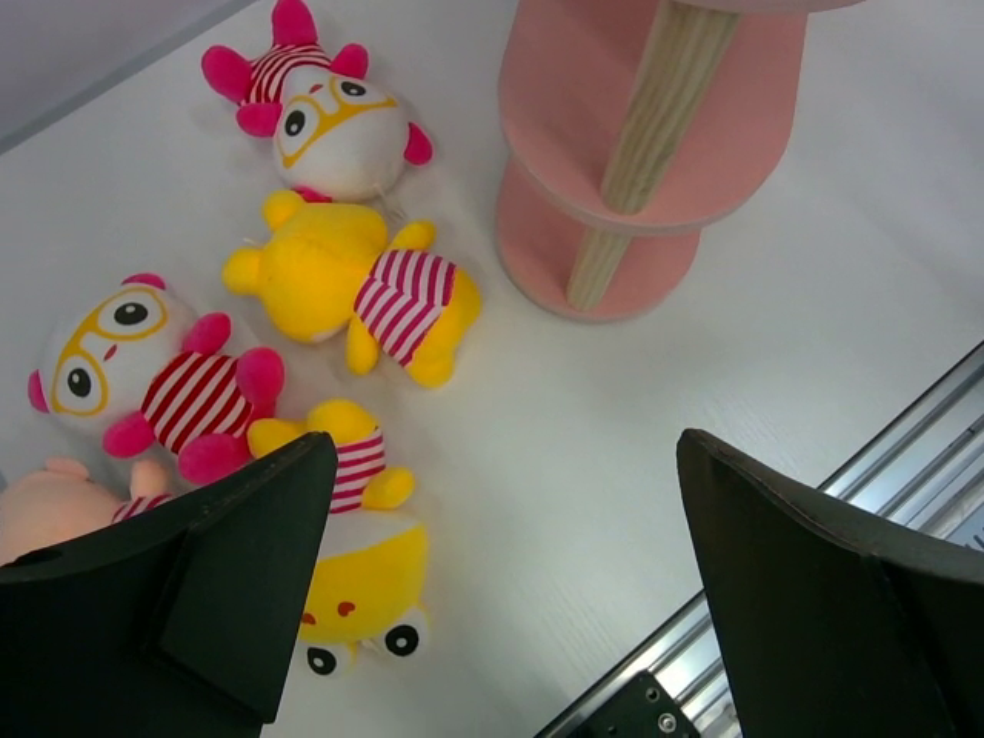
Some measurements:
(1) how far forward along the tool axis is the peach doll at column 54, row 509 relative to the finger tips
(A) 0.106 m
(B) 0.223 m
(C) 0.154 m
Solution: A
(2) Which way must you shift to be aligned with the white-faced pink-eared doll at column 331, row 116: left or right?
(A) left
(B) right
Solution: A
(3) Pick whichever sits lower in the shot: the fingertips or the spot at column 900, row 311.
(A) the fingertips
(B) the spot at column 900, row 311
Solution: A
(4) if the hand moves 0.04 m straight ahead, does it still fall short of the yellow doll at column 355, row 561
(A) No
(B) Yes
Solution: B
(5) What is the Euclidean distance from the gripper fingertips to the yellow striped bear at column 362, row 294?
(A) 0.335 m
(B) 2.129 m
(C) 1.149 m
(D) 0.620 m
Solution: A
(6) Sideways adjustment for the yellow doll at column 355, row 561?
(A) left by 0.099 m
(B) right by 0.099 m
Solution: A
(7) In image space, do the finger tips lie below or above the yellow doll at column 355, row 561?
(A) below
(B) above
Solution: B
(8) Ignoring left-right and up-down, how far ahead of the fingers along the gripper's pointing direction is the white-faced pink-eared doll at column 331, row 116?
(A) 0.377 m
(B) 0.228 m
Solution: A
